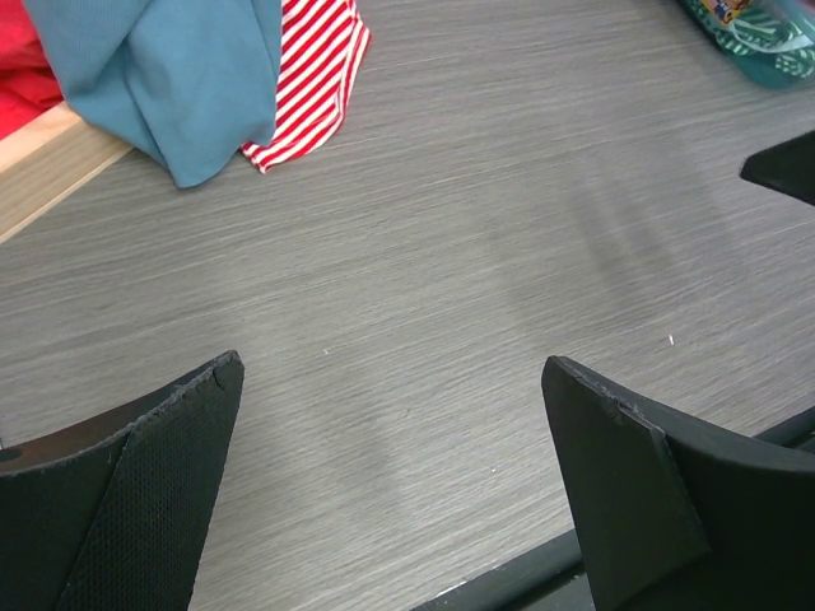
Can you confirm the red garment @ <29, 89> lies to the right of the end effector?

No.

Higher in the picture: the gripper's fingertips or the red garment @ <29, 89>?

The red garment @ <29, 89>.

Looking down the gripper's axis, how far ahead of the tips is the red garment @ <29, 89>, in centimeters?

22.1 centimeters.

